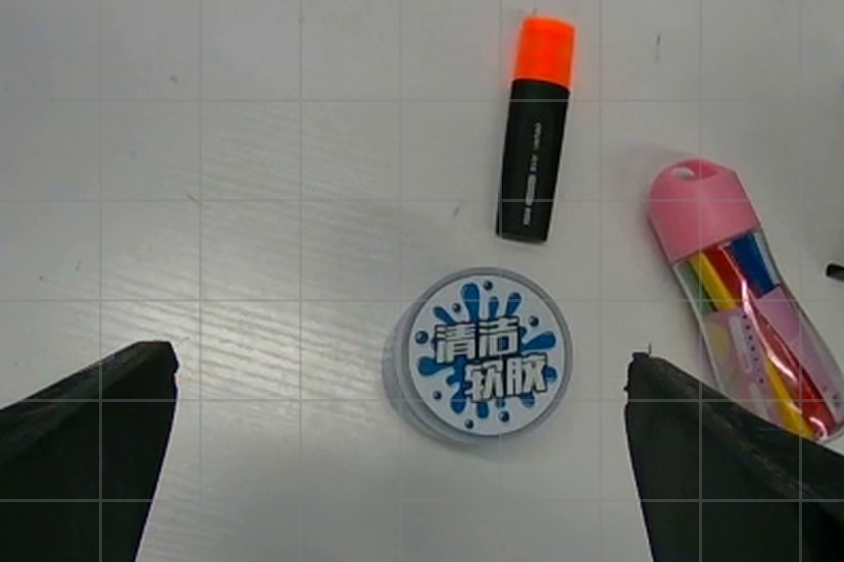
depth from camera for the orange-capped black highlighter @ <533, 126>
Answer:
37.7 cm
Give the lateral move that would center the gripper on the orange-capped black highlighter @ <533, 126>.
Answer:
right: 5.2 cm
